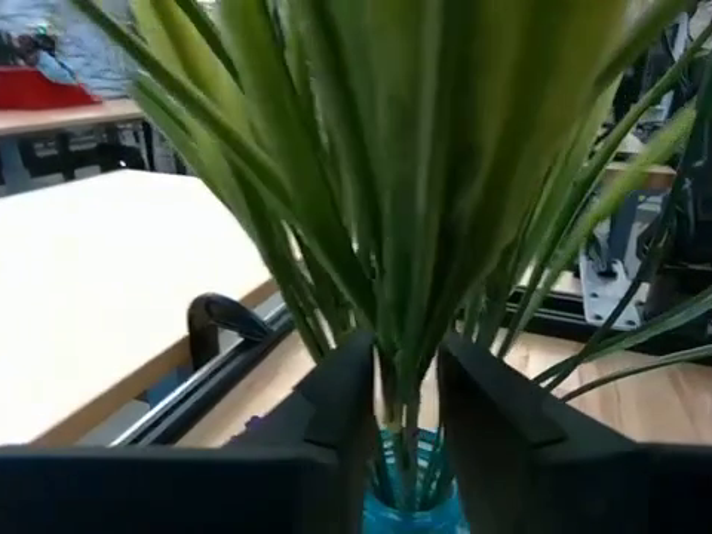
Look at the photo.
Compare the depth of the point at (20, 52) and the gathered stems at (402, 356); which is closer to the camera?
gathered stems at (402, 356)
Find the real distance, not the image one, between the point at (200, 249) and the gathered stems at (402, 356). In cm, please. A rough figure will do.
67
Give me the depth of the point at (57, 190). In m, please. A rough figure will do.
1.04
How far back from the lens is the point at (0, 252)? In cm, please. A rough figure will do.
71
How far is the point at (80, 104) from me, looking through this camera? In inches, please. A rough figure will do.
110
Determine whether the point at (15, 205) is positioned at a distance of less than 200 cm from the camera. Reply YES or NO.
YES.
